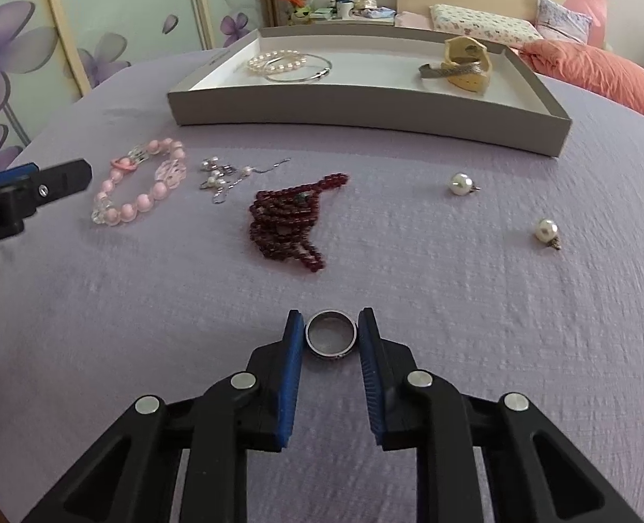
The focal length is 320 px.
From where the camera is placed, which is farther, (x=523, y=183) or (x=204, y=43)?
(x=204, y=43)

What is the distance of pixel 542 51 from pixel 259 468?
141.2cm

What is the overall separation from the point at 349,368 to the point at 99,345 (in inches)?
4.99

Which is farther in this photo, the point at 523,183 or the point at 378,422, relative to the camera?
the point at 523,183

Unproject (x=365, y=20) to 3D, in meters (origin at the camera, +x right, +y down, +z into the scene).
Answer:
(0.244, -1.386, 1.449)

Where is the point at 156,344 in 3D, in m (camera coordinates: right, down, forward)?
(-0.078, 0.040, 0.132)

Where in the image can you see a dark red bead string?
(285, 218)

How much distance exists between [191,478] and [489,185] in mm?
203

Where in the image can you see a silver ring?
(332, 333)

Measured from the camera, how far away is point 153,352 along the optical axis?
0.426 ft

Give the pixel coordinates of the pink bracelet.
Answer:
[146, 202]

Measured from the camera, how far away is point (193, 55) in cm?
40.1

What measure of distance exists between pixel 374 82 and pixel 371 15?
178.4 centimetres

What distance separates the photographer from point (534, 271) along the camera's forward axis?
13.7 cm

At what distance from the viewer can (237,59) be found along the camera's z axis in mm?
312

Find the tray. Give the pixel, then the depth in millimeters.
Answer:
(362, 120), 212 millimeters

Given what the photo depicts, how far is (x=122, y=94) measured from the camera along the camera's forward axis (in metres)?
0.35

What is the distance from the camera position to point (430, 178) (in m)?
0.18

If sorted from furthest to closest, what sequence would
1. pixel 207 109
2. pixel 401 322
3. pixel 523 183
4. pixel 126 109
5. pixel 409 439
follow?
pixel 126 109 > pixel 207 109 > pixel 523 183 > pixel 401 322 > pixel 409 439

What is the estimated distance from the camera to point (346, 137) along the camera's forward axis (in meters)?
0.21

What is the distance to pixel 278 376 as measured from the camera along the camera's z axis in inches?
3.33
